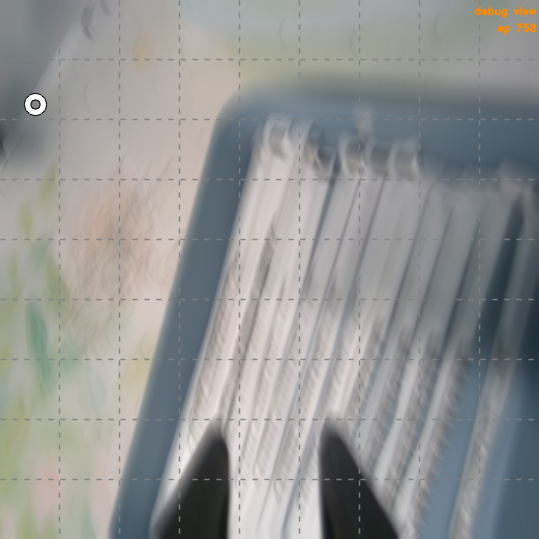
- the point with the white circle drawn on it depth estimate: 32.7 cm
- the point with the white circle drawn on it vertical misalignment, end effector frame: up: 4.8 cm
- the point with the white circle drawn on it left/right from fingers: left: 21.7 cm
